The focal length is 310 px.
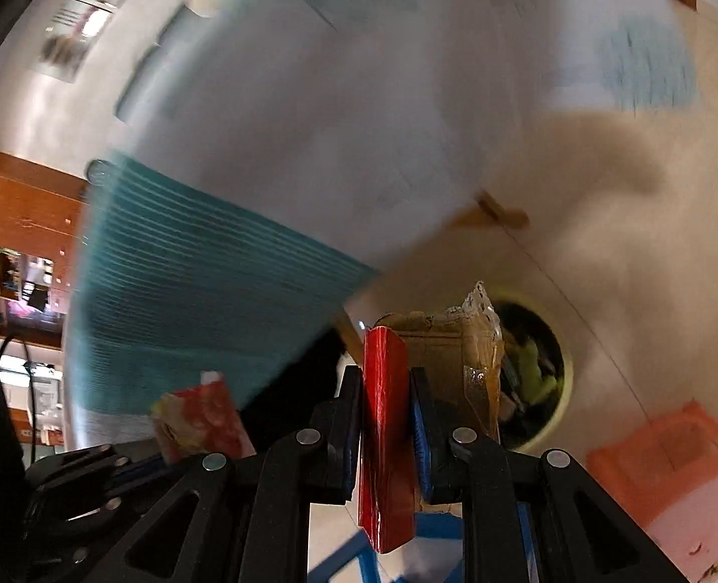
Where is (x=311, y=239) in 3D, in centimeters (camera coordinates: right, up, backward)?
(-2.9, 3.2, -18.7)

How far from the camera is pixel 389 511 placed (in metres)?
0.083

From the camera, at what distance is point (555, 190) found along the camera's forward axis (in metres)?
0.608

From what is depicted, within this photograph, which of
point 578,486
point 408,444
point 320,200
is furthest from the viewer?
point 320,200

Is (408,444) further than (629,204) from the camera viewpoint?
No

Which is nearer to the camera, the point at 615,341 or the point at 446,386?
the point at 446,386

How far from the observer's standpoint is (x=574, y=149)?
0.584 m

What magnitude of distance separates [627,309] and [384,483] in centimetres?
68.2

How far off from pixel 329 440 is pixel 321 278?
15.4cm

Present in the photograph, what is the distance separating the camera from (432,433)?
7.8 centimetres

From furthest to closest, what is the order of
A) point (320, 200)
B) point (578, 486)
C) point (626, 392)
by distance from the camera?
point (626, 392), point (320, 200), point (578, 486)

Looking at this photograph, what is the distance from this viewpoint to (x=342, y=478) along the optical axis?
2.53 inches

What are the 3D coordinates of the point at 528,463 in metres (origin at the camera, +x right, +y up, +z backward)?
(0.043, -0.045, -0.062)

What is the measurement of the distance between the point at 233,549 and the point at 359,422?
57 mm

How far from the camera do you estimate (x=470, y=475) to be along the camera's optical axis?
0.058 metres

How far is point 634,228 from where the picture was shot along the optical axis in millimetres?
479

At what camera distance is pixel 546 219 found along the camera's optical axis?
0.614 metres

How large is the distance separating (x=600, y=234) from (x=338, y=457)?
733 millimetres

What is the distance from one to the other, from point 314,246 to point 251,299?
0.059 m

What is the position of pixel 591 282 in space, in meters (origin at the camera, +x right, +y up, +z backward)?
(0.501, 0.024, -0.533)

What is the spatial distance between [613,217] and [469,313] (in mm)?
674

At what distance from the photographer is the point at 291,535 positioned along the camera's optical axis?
0.044 meters

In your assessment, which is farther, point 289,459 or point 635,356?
point 635,356
